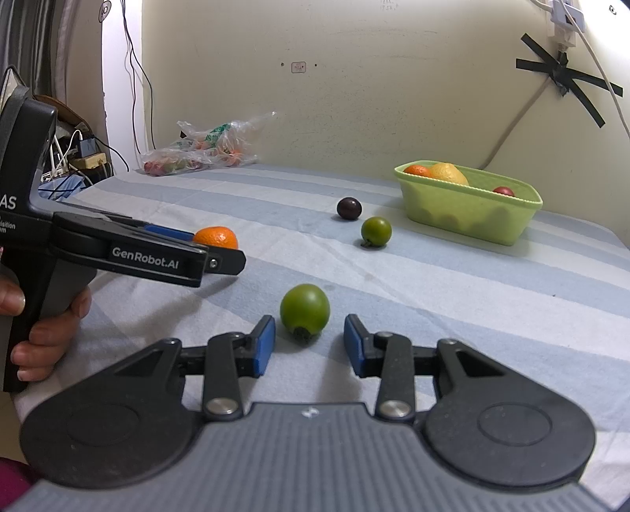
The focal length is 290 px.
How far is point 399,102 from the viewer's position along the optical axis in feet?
1.485

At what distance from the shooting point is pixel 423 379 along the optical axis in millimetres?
119

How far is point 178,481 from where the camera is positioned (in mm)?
35

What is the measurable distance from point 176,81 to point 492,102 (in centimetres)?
75.8

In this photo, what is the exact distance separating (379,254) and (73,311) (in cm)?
23.3

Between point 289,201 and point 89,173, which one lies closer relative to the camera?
point 289,201

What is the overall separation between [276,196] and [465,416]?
37.1cm

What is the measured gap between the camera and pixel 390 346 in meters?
0.085

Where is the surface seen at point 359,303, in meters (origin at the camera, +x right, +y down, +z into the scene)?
(0.033, 0.032, 0.188)

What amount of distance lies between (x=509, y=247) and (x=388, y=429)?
0.917 ft

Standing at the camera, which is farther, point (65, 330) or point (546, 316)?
point (546, 316)

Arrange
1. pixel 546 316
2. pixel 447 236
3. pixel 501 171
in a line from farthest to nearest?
pixel 501 171, pixel 447 236, pixel 546 316

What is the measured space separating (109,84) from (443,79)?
86.6cm

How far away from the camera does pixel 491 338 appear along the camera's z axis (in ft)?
0.488

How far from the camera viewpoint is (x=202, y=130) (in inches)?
26.56

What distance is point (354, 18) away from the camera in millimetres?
405

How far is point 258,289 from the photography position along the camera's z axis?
0.670 feet

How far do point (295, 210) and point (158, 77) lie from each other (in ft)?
2.339

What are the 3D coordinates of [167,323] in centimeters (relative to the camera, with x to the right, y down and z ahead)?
(-9.2, 4.5, 17.2)

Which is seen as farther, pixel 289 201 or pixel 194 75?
pixel 194 75

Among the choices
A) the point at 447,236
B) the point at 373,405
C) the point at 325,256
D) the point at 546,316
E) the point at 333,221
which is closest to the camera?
the point at 373,405

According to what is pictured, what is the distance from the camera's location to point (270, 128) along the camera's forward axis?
1.944 ft

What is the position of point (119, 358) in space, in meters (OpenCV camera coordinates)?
(-0.114, 0.062, 0.141)
